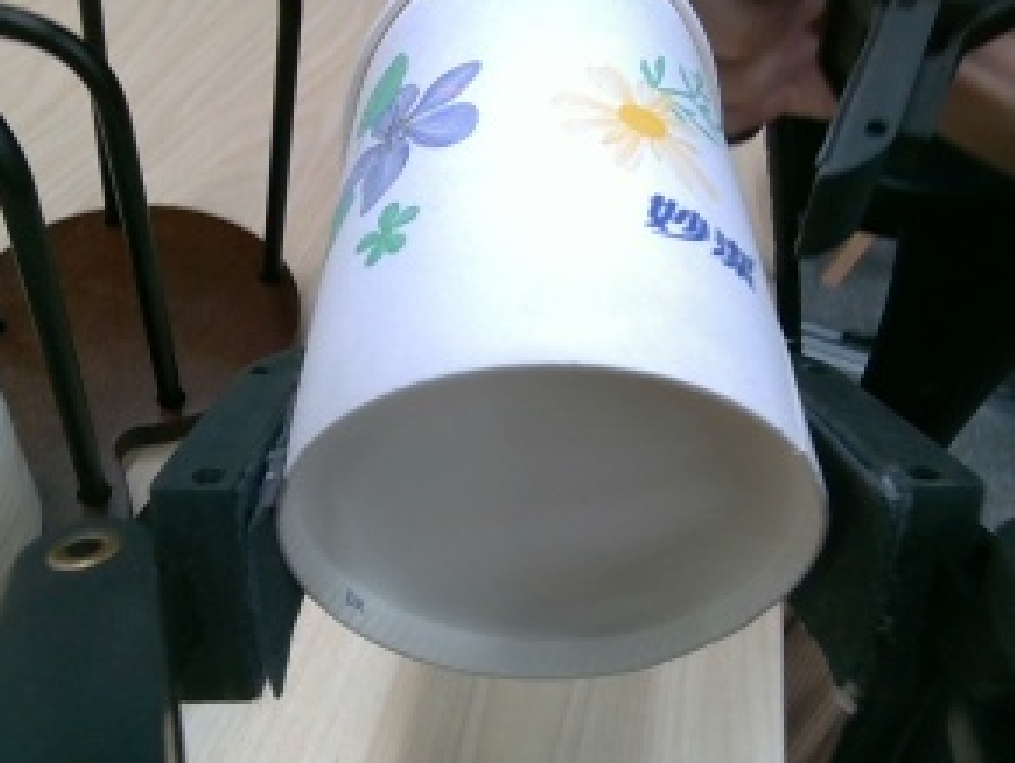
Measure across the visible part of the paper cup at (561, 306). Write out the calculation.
Physical span ≈ 4.2 cm
Opposite edges: (320, 306), (771, 306)
Span in pixels = 771 - 320 = 451 px
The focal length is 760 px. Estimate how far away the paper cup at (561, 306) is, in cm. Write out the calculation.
Depth = focal length · physical span / span in pixels = 760 · 4.2 / 451 = 7.1 cm
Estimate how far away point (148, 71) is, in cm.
37.9
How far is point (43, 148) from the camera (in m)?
0.322
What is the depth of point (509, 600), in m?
0.079
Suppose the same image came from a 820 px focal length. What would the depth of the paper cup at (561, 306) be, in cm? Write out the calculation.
Depth = focal length · physical span / span in pixels = 820 · 4.2 / 451 = 7.6 cm
